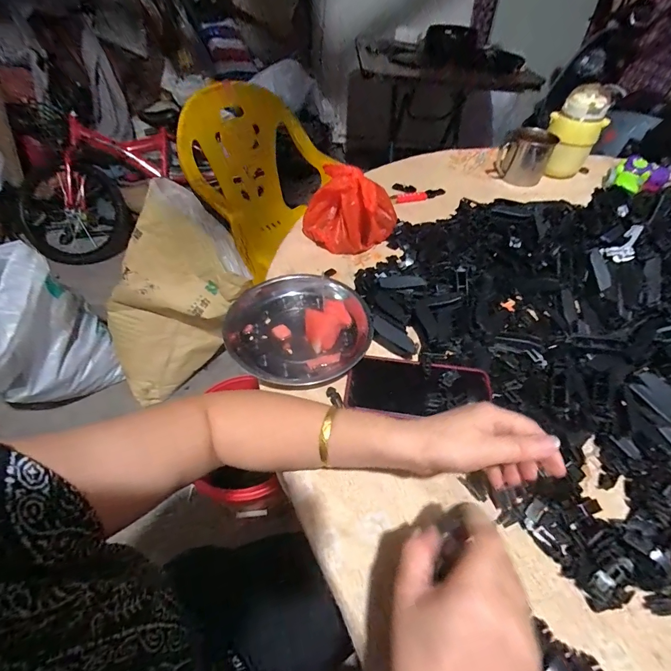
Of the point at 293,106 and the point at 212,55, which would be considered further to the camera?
the point at 293,106

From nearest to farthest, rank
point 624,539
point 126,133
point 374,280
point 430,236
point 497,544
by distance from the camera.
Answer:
point 497,544 → point 624,539 → point 374,280 → point 430,236 → point 126,133

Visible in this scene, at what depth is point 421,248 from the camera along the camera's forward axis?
0.59 m

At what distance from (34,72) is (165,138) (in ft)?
1.70

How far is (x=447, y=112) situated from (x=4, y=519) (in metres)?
2.92

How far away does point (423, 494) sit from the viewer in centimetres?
34.5

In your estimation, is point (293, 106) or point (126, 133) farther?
point (293, 106)

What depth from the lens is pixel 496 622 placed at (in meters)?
0.19

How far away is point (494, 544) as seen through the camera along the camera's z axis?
218 mm

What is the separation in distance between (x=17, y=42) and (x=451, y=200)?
1.37 m

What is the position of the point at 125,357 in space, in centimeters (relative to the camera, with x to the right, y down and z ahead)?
(-67.7, 7.1, 112.4)

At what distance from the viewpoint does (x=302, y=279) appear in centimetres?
51.6

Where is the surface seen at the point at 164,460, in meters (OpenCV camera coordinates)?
(-0.138, 0.101, 0.282)

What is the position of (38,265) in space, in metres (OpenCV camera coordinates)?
(-0.707, -0.167, 0.829)

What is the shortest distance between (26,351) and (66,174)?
3.254 feet

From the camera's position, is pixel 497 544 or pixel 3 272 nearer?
pixel 497 544

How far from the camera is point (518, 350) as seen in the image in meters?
0.44

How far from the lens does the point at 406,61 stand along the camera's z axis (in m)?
2.09

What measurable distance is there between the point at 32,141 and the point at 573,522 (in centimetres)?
198.7

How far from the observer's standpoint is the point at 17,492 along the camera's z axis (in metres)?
0.20

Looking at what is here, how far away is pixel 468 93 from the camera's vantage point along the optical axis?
2313mm

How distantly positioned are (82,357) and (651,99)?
8.954 ft

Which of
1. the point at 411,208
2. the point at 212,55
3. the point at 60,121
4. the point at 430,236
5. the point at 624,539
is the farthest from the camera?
the point at 212,55
